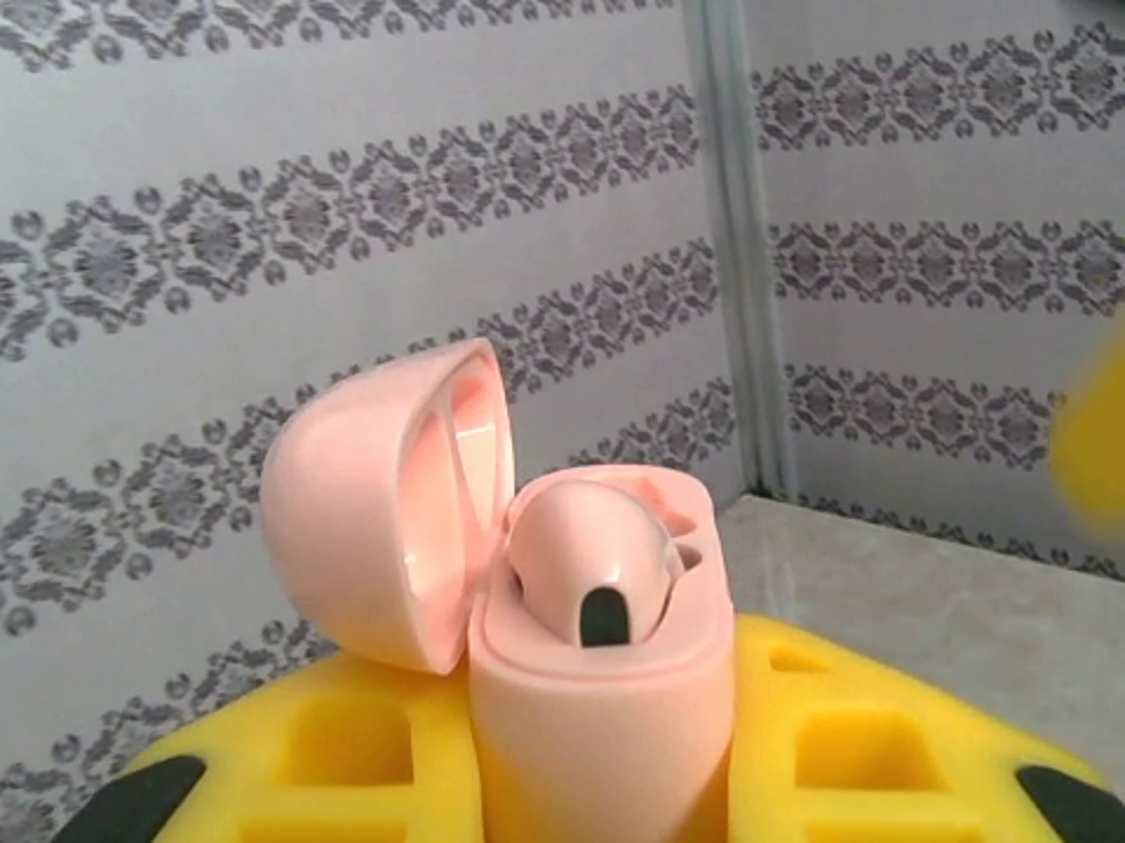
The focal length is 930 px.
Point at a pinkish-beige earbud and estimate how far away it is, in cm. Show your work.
Pixel: (595, 560)
Endpoints: (513, 526), (666, 602)
Apparent span = √((666 − 513)² + (602 − 526)²) = 171 px
Actual span ≈ 1.3 cm
Depth = focal length × actual span / apparent span = 930 × 1.3 / 171 = 7.1 cm
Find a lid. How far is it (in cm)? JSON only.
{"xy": [391, 473], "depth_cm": 6.4}
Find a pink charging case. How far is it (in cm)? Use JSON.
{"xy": [588, 607], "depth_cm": 6.5}
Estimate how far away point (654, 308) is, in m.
0.791
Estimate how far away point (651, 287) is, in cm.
78.6
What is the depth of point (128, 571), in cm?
49.7
